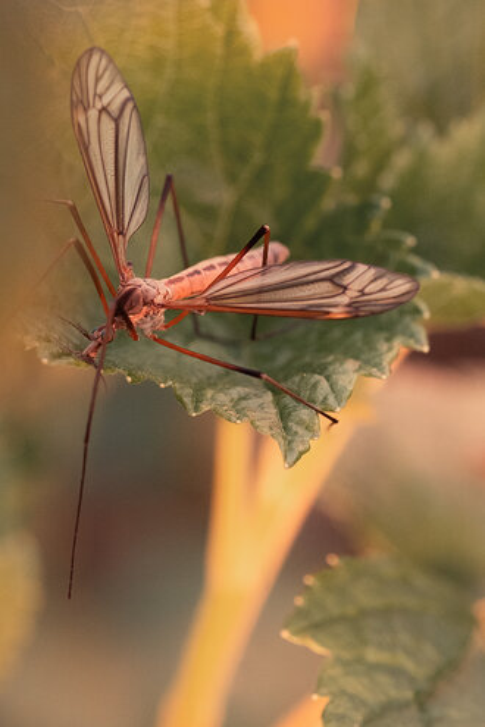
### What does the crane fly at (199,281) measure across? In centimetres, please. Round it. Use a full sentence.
The width across the crane fly at (199,281) works out to 3 cm.

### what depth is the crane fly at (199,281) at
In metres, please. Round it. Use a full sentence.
The camera is separated from the crane fly at (199,281) by 0.12 m.

